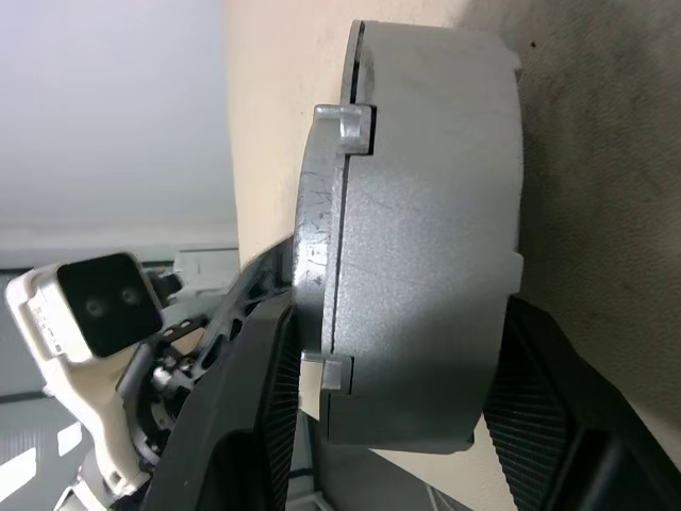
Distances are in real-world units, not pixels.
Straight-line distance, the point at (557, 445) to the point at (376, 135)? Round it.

Approximately 0.06 meters

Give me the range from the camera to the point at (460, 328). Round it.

Approximately 0.07 meters

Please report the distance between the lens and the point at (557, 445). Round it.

Approximately 0.06 meters

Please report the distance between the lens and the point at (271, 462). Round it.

Approximately 0.06 meters

